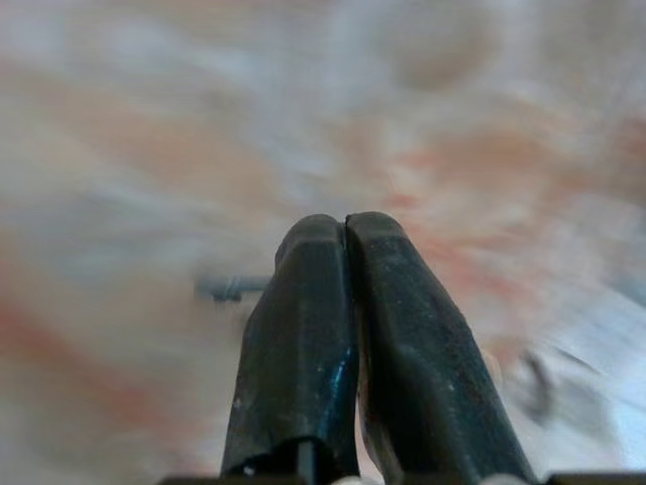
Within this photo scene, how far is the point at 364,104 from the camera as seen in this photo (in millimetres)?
153

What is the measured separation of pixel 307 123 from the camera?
14.2 cm

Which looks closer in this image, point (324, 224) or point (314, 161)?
point (324, 224)

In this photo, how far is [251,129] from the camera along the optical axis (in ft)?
0.429

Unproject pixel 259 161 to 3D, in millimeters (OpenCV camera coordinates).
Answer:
(-21, -26, 139)

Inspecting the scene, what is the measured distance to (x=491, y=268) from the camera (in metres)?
0.313

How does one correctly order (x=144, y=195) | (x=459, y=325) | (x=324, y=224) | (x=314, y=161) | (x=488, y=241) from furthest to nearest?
(x=488, y=241)
(x=314, y=161)
(x=144, y=195)
(x=324, y=224)
(x=459, y=325)

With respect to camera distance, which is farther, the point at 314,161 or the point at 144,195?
the point at 314,161

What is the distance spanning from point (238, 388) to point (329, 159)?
109mm

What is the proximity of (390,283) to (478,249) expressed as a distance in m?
0.238

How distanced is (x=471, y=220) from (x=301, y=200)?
13.8cm

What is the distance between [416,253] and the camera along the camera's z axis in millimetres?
75

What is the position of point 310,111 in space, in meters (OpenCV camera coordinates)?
(-0.004, -0.044, 0.141)

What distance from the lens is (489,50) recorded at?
0.178 meters

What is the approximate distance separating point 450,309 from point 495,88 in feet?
0.552

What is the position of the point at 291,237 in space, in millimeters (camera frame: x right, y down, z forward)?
(-6, 0, 84)

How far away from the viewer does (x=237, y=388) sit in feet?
0.208

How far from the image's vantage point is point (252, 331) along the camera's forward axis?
2.49 inches

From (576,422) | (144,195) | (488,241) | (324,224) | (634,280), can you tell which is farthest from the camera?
(634,280)

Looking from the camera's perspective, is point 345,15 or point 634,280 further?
point 634,280

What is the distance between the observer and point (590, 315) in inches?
35.50

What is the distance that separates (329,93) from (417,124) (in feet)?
0.169

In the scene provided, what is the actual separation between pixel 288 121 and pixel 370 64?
3.8 centimetres
